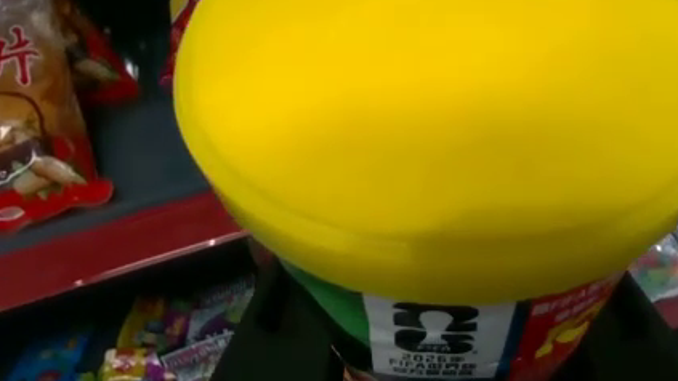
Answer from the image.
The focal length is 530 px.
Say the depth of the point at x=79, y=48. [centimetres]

Close to 48.5 centimetres.

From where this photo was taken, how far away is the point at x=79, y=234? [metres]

The depth is 0.373 metres.

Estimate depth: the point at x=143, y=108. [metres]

0.474 metres, roughly.

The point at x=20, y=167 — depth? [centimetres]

The camera is 38.0 centimetres from the point at x=20, y=167.

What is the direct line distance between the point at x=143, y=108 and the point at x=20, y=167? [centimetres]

11.9 centimetres or so.

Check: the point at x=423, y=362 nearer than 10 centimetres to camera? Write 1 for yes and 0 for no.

1

